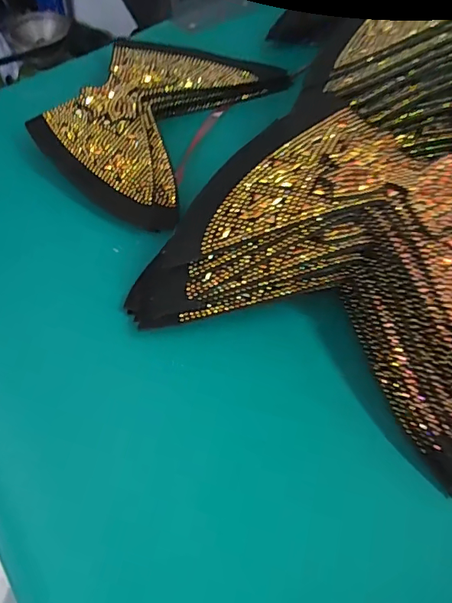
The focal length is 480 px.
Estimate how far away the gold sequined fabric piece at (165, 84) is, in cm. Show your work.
Opposite edges: (257, 62), (125, 222)
Actual size ≈ 17.8 cm
Size in pixels = √((257 - 125)² + (222 - 62)²) = 207 px
Distance from the camera = focal length × actual size / size in pixels = 480 × 17.8 / 207 = 41.3 cm
